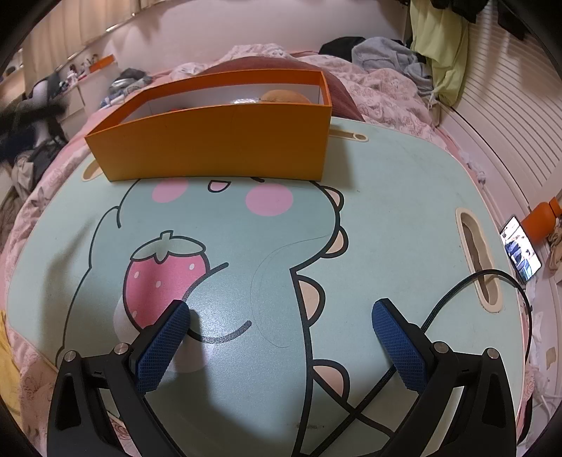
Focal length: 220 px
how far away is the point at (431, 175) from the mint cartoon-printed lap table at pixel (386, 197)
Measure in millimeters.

Around 83 mm

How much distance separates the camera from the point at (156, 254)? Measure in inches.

Around 5.2 in

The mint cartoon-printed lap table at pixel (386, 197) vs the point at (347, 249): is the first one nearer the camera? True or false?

False

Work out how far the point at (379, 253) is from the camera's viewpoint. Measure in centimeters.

Around 13.2 cm

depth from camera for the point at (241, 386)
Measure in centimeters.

Around 8.9 cm

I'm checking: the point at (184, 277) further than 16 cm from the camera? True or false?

False

